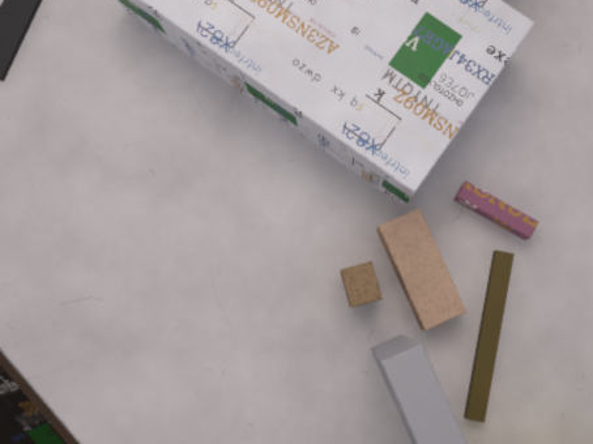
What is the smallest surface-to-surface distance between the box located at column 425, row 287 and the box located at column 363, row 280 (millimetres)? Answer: 14 millimetres
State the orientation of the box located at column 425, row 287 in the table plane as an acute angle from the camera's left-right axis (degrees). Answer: 67°
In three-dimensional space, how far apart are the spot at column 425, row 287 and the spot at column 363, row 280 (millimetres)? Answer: 46 millimetres
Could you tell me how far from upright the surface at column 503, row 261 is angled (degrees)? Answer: 90°
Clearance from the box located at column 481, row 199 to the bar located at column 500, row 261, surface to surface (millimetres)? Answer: 12 millimetres
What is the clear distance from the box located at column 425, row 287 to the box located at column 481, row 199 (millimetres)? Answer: 26 millimetres
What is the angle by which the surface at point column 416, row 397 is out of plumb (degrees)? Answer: 90°
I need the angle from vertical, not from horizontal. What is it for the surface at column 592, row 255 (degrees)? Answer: 90°
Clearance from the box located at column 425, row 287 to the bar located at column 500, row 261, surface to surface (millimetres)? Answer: 14 millimetres
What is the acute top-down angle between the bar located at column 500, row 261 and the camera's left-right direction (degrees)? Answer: 78°
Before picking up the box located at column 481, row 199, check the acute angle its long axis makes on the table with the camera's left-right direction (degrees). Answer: 30°
